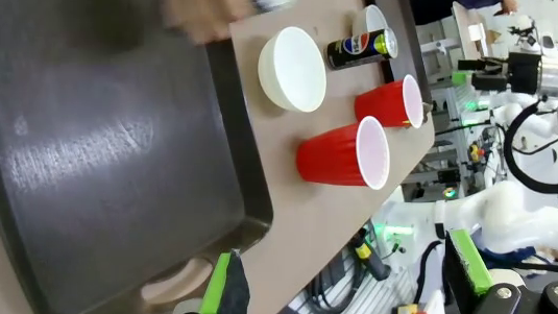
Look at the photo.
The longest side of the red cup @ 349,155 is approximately 127 mm.
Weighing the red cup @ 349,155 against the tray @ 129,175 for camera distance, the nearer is the tray.
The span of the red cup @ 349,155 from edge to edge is 74 mm.
